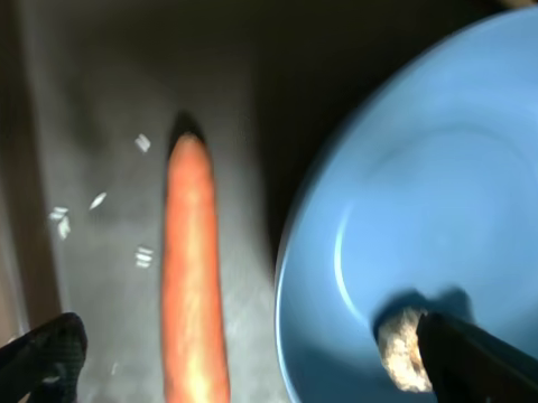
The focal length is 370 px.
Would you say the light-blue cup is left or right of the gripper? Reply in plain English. With respect to the fingers, the light-blue cup is located on the right.
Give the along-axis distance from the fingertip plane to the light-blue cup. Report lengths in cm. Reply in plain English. Ignoring sideways offset, the light-blue cup is ahead of the fingertips along the approach axis by 8.9 centimetres.
